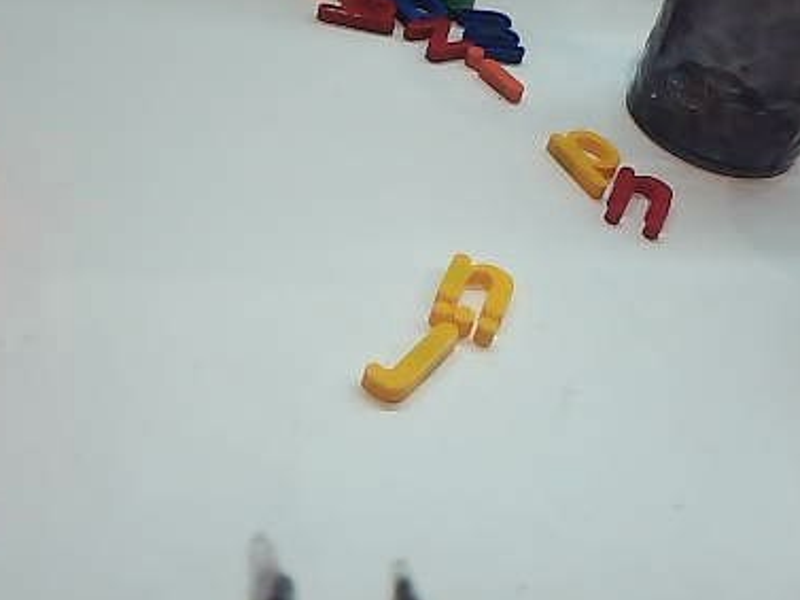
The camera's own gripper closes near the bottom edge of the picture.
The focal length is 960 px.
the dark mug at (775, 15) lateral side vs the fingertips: right
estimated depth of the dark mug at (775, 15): 33cm
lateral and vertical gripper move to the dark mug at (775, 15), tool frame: 12cm right, 3cm down
